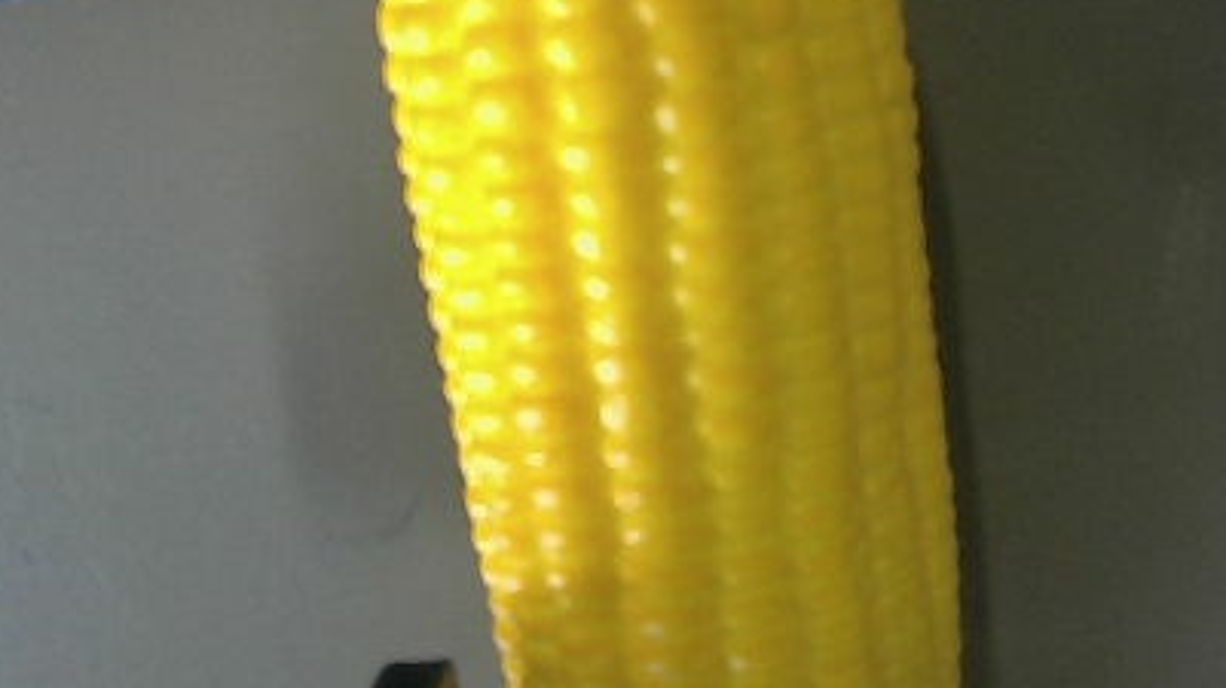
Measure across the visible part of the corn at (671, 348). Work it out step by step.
True size ≈ 4.6 cm
Edge pixels: (447, 378), (926, 314)
Size in pixels = √((926 − 447)² + (378 − 314)²) = 483 px
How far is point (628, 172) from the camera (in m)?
0.120
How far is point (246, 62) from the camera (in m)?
0.163
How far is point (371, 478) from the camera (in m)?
0.171
